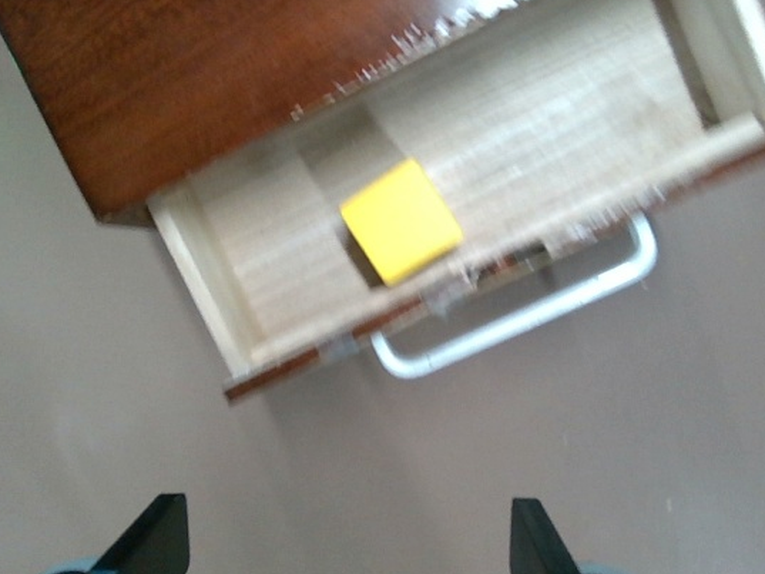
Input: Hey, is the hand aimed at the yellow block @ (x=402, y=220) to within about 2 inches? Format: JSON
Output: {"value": false}
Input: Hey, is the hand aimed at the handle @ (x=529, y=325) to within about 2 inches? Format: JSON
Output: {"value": false}
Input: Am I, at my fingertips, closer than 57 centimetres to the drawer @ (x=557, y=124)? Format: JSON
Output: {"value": true}
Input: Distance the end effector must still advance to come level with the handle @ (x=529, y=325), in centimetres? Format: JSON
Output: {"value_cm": 29.5}
